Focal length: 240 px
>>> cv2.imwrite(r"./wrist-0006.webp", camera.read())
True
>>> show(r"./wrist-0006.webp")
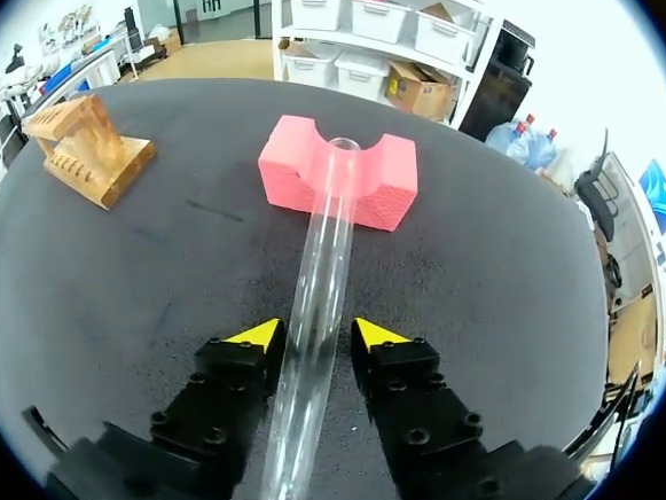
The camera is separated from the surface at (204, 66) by 70.2 inches.
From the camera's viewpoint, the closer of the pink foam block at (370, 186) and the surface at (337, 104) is the pink foam block at (370, 186).
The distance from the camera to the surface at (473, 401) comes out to 4.1 inches.
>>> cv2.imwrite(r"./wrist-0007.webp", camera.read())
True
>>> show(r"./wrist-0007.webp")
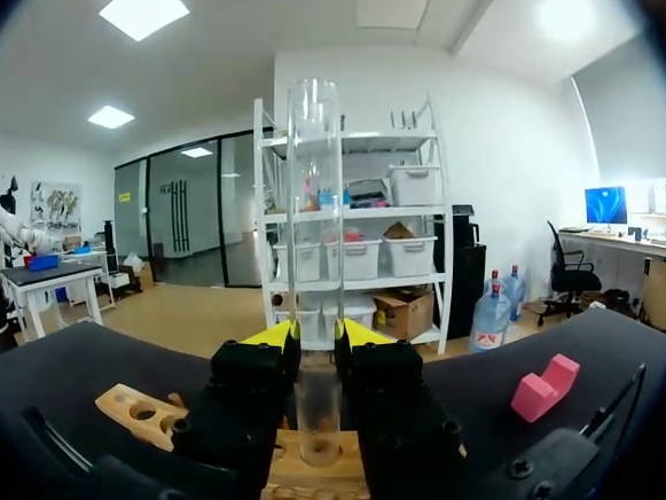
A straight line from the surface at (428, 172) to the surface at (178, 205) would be 136.4 inches long.
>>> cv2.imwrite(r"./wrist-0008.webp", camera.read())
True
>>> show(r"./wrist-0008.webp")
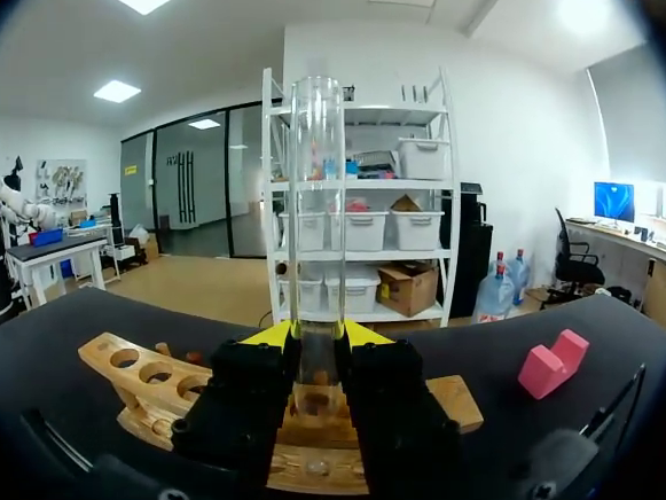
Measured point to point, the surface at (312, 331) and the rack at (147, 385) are 3.9 inches apart.
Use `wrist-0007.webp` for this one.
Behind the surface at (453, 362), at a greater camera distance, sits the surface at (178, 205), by 111.8 inches.
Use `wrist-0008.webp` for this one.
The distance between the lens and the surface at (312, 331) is 3.9 inches.
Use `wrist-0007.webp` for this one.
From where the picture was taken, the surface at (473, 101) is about 62.3 inches away.
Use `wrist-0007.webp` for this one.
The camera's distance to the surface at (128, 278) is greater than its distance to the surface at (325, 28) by 47.5 inches.
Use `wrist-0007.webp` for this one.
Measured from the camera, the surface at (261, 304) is 104.6 inches away.
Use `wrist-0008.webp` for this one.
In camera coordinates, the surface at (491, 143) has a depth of 61.3 inches.
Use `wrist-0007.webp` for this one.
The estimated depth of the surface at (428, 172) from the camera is 49.6 inches.
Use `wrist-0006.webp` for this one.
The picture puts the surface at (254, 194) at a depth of 5.9 inches.
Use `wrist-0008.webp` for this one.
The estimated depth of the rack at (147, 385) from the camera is 3.3 inches.
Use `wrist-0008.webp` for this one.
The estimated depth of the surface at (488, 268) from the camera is 60.0 inches.
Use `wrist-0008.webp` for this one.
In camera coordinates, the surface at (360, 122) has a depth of 62.3 inches.
